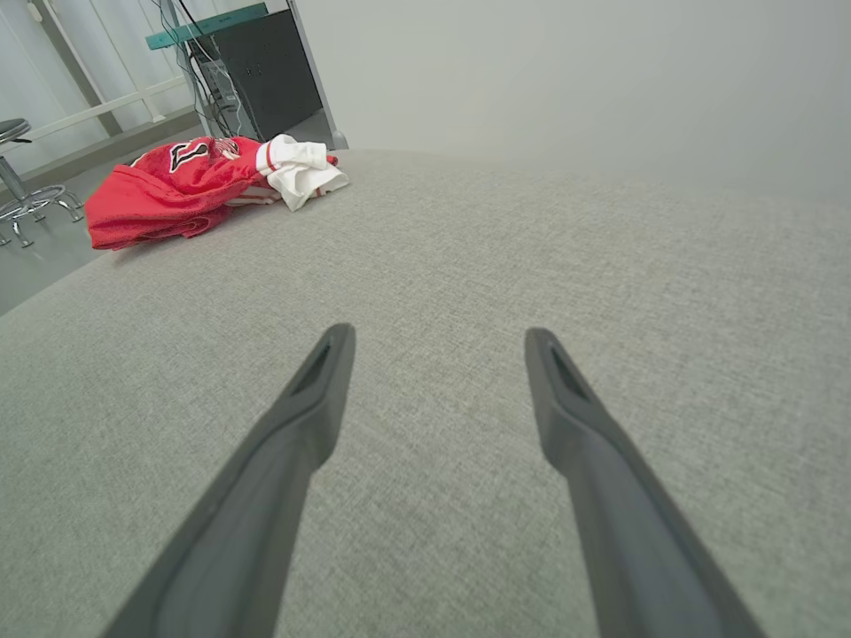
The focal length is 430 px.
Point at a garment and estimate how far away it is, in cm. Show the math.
Location: (168, 196)
Endpoints: (86, 214), (325, 154)
Span in the image = √((325 − 86)² + (214 − 154)²) = 246 px
True span ≈ 20.8 cm
Depth = focal length × true span / span in the image = 430 × 20.8 / 246 = 36.4 cm
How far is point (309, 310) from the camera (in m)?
0.24
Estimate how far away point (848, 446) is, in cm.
13.2
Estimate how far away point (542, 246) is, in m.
0.25
